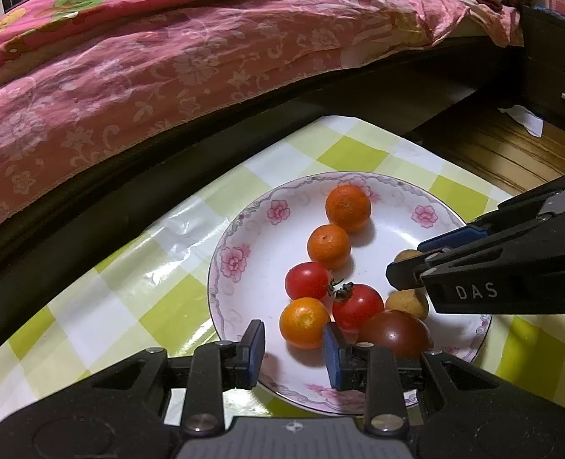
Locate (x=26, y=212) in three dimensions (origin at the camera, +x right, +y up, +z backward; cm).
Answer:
(-22.0, 2.0, -20.7)

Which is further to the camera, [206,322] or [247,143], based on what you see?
[247,143]

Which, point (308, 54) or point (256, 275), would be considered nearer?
point (256, 275)

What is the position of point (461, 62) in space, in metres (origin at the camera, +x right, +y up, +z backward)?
(0.418, 0.411, -0.590)

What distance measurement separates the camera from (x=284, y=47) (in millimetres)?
306

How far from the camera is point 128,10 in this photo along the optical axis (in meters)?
0.218

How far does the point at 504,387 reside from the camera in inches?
2.32

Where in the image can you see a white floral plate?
(249,265)

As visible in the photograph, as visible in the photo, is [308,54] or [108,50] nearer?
[108,50]

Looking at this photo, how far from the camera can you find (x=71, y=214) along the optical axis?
0.750ft

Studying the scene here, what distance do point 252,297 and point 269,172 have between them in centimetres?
14.2

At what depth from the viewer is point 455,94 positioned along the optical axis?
24.98 inches

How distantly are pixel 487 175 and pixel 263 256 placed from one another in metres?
0.772

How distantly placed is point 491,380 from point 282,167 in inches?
10.71

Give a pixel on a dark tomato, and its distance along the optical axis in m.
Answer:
[397,333], 0.143 m

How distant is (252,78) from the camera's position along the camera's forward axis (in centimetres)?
30.4

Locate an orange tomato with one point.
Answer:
(304, 322)

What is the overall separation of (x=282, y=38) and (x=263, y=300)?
0.890 ft

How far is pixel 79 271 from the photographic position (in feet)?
0.793

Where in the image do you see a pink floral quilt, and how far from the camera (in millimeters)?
[164,66], 239 millimeters

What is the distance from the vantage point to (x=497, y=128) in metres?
0.905
